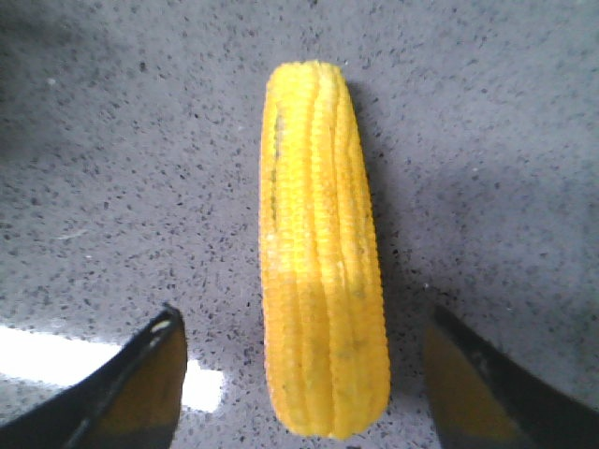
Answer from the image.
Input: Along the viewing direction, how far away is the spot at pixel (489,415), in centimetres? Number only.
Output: 7.3
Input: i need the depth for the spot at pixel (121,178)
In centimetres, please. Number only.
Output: 23.3
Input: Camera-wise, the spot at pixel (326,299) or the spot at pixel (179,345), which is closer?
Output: spot at pixel (179,345)
